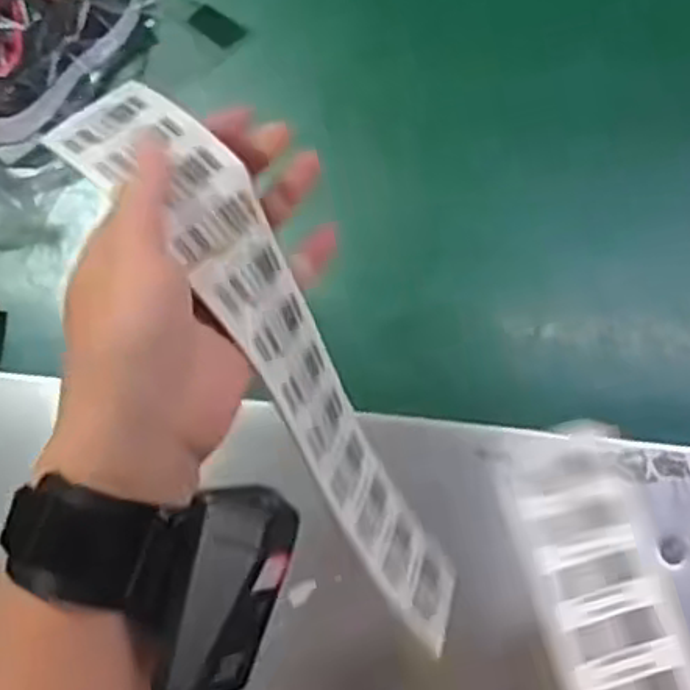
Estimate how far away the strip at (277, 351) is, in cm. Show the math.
Edges: (93, 101), (454, 585)
True span ≈ 27.2 cm
Apparent span = √((454 - 93)² + (585 - 101)²) = 604 px
Focal length ≈ 940 px
Distance = focal length × true span / apparent span = 940 × 27.2 / 604 = 42.3 cm
